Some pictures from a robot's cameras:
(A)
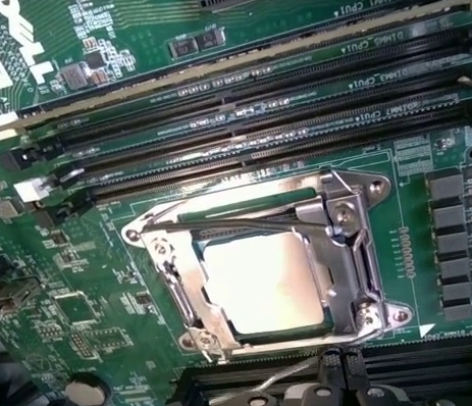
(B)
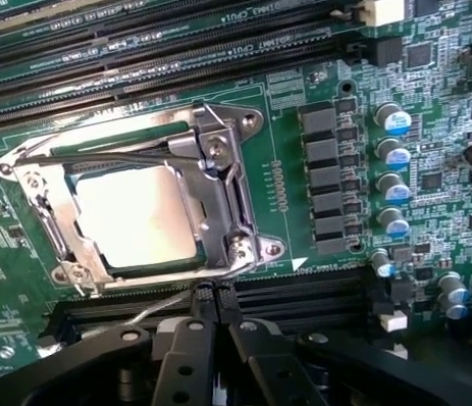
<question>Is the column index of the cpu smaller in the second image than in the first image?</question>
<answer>Yes.</answer>
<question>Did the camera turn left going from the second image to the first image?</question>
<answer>Yes.</answer>
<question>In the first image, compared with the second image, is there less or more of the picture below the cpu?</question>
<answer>Less.</answer>
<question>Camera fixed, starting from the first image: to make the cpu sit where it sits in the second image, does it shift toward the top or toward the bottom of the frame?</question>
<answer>Toward the top.</answer>
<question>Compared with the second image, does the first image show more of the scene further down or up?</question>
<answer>Up.</answer>
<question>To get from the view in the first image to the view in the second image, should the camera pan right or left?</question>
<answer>Right.</answer>
